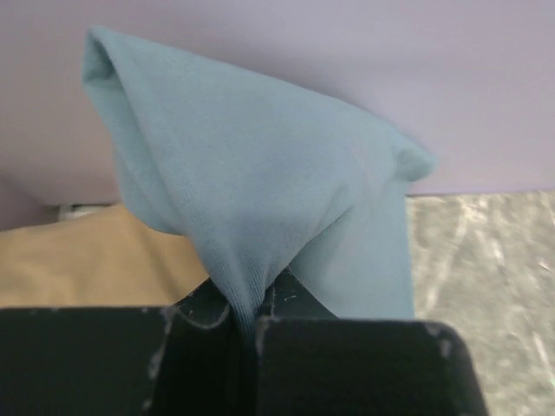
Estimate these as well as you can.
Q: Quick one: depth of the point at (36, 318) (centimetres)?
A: Around 3.4cm
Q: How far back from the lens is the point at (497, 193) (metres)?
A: Around 0.426m
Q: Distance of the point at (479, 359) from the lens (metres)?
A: Around 0.359m
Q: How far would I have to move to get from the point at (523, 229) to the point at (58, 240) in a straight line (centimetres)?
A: Around 49.9cm
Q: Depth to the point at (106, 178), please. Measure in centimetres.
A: Around 29.6cm
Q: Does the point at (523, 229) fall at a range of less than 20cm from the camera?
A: No
